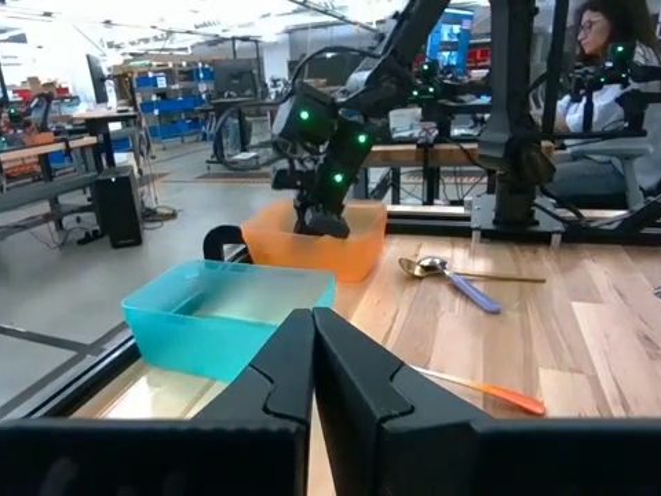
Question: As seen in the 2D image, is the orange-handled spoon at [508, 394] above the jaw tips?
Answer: no

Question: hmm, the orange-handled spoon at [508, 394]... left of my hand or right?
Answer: right

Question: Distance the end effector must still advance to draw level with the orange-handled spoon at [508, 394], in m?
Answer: 0.191

